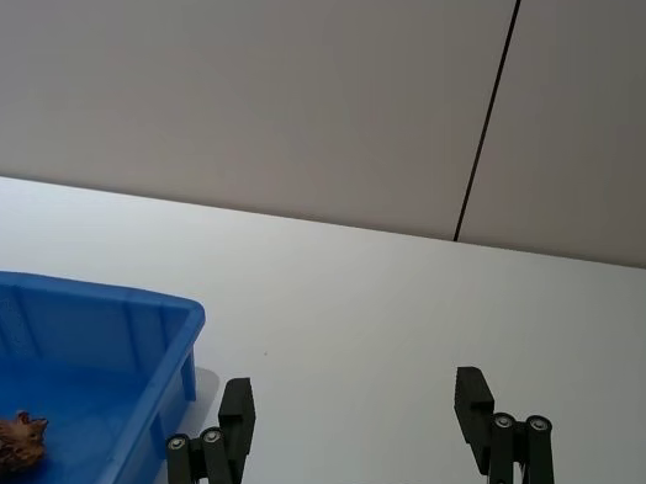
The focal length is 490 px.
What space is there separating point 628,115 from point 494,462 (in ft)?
1.463

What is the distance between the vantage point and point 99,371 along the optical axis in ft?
1.150

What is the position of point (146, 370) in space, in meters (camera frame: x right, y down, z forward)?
(-0.126, 0.092, 0.347)

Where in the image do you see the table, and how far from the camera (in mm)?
(441,299), 462 mm

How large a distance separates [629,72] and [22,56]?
23.61 inches

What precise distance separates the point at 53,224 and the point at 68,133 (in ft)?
0.376

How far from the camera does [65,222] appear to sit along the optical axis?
519mm

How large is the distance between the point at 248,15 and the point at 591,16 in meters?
0.309

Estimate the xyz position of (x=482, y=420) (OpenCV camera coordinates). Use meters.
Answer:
(0.051, 0.057, 0.150)

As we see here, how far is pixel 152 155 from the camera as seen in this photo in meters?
0.559

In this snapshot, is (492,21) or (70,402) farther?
(492,21)

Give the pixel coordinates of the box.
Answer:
[133, 411]

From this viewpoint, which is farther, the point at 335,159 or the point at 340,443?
the point at 335,159

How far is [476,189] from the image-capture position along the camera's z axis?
52.4cm

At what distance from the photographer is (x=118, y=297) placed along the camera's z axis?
317mm

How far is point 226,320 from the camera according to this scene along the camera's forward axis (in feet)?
1.361

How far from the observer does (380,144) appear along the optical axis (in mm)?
514

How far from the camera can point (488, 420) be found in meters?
0.148

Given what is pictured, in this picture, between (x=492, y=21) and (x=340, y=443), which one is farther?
(x=492, y=21)
